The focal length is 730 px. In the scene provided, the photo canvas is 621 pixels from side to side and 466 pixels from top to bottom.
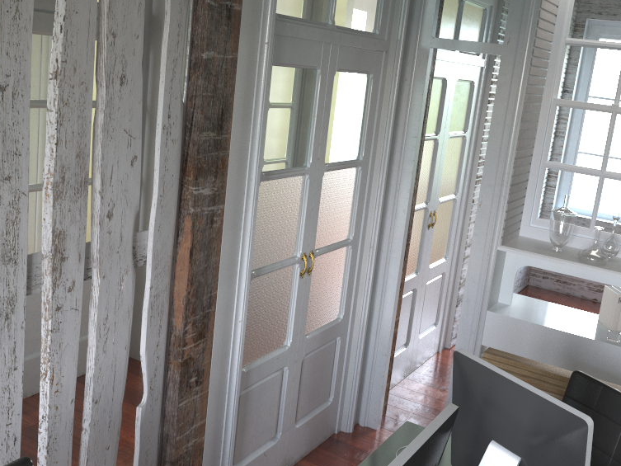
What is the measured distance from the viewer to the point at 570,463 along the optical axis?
1878 mm

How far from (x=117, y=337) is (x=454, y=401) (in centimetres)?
110

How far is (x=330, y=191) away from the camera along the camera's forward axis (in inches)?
137

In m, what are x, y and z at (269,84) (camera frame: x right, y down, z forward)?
(-0.16, -0.58, 2.85)

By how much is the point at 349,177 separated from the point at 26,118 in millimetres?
1912

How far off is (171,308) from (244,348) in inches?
22.4

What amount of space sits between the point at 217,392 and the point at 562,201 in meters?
2.06

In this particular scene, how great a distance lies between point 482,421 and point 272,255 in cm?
131

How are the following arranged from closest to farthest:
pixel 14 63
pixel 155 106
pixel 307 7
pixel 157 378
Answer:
pixel 14 63
pixel 157 378
pixel 307 7
pixel 155 106

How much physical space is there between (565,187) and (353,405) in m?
1.65

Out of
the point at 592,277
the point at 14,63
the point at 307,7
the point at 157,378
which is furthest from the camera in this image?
the point at 592,277

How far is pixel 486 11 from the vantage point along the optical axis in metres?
3.53

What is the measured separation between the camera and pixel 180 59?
237cm

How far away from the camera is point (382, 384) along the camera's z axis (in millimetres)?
4101

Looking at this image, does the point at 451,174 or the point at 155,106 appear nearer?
the point at 155,106

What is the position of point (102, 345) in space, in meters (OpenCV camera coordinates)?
(-0.66, 0.35, 2.36)

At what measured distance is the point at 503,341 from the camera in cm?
370

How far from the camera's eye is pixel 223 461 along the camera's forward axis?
9.96 ft

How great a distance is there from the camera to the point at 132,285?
95.2 inches

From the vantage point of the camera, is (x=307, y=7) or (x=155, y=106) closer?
(x=307, y=7)

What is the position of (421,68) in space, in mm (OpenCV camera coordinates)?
(567, -842, 3701)

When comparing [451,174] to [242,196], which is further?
[451,174]

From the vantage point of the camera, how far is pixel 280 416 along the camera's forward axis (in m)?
3.52
